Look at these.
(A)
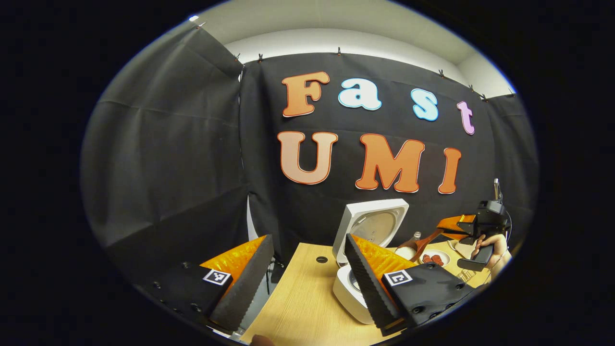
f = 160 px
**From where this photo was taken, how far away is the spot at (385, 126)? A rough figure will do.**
64 centimeters.

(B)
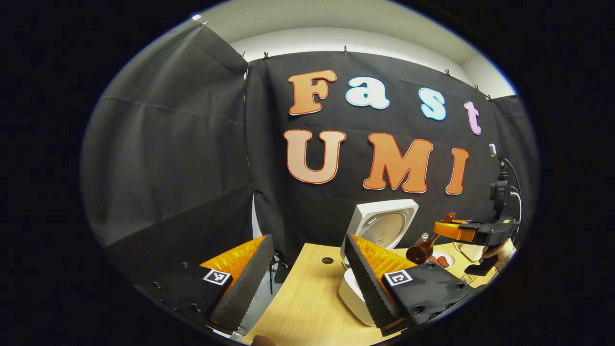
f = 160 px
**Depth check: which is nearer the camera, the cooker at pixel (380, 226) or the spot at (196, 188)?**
The cooker at pixel (380, 226).

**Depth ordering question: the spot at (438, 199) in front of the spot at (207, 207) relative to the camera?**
No.

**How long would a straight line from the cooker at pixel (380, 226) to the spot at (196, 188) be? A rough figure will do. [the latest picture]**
62 centimeters.

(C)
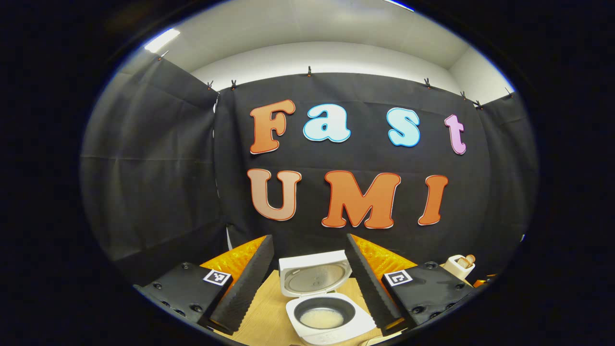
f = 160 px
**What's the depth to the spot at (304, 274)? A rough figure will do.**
30 centimeters.

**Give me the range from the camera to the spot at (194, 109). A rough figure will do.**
62 centimeters.

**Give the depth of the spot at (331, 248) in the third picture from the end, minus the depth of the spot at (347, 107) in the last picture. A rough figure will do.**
12 centimeters.

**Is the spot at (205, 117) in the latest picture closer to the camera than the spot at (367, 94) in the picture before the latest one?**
No.

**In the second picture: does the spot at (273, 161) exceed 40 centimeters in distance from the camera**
Yes.

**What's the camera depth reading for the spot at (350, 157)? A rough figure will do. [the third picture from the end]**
71 centimeters.

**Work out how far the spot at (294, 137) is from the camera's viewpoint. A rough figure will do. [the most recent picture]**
71 centimeters.

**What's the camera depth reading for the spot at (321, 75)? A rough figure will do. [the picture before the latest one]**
65 centimeters.

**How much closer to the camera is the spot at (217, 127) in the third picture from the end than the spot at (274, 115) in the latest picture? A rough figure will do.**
14 centimeters.

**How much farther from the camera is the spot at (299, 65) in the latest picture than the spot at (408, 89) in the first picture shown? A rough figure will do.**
14 centimeters.

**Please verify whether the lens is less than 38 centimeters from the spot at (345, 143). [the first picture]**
No.

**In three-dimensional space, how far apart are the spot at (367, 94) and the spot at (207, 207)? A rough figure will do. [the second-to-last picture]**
92 centimeters.

